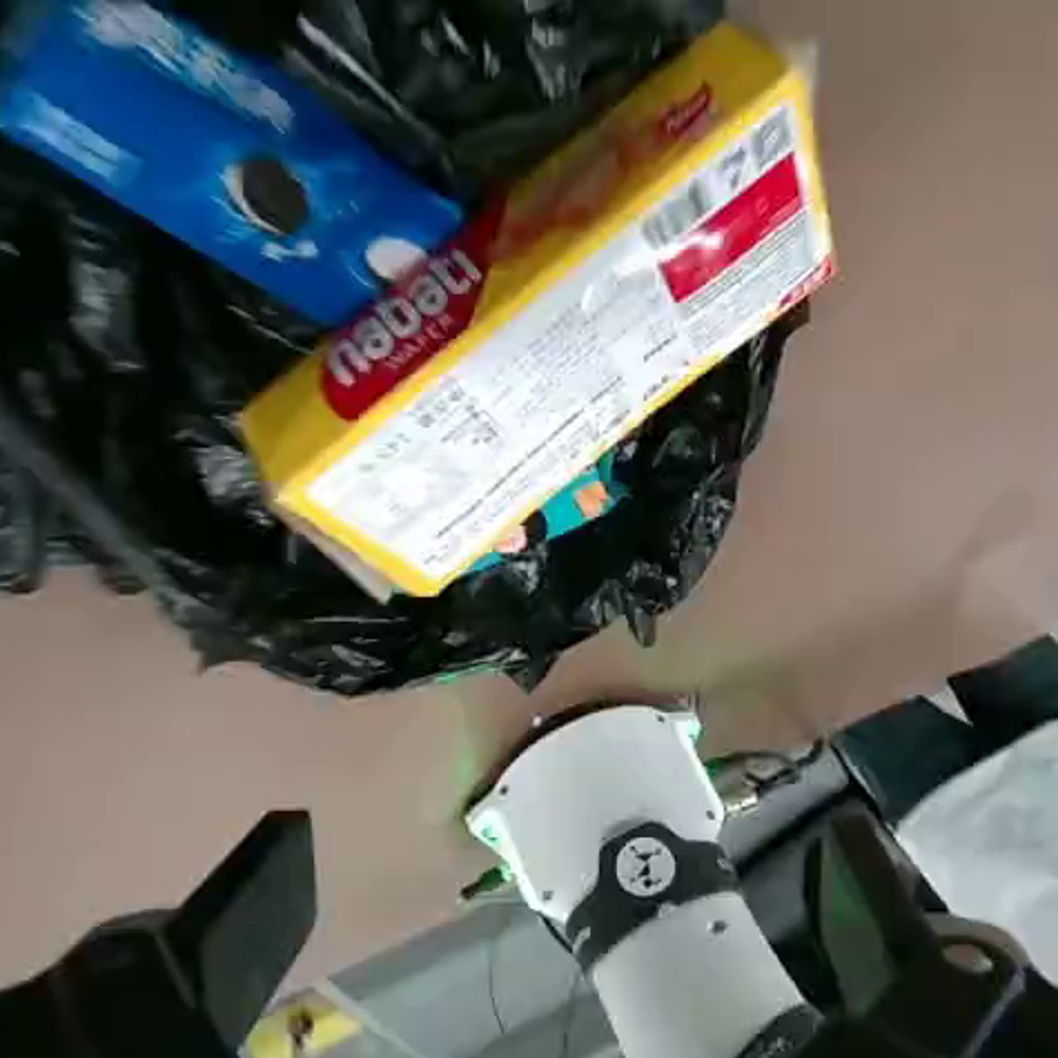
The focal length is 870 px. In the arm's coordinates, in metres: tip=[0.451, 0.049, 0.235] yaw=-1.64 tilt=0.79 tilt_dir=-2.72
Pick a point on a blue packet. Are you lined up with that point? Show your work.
Blue packet: at (174, 123)
Spot straight below the gripper: (369, 377)
Gap right in the image: about -0.028 m
Gap up in the image: about 0.069 m
Image right, in the arm's axes = (cos(yaw), sin(yaw)) = (cos(-1.64), sin(-1.64)) = (-0.069, -0.998)
Image up, in the arm's axes = (-sin(yaw), cos(yaw)) = (0.998, -0.069)
Move = gap right * image right + gap up * image up = -0.028 * (-0.069, -0.998) + 0.069 * (0.998, -0.069) = (0.071, 0.023) m
Target = tip + move = (0.451, 0.049) + (0.071, 0.023) = (0.522, 0.072) m
Distance to move = sqrt(0.071^2 + 0.023^2) = 0.075 m
Lined up (within 0.02 m)? 0.075 >= 0.02, so no
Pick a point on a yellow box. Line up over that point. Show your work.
Yellow box: at (669, 232)
Spot straight below the gripper: (369, 377)
Gap right in the image: about 0.097 m
Gap up in the image: about 0.024 m
Image right, in the arm's axes = (cos(yaw), sin(yaw)) = (cos(-1.64), sin(-1.64)) = (-0.069, -0.998)
Image up, in the arm's axes = (-sin(yaw), cos(yaw)) = (0.998, -0.069)
Move = gap right * image right + gap up * image up = 0.097 * (-0.069, -0.998) + 0.024 * (0.998, -0.069) = (0.017, -0.098) m
Target = tip + move = (0.451, 0.049) + (0.017, -0.098) = (0.468, -0.049) m
Distance to move = sqrt(0.017^2 + (-0.098)^2) = 0.099 m
Lined up already (within 0.02 m)? 0.099 >= 0.02, so no
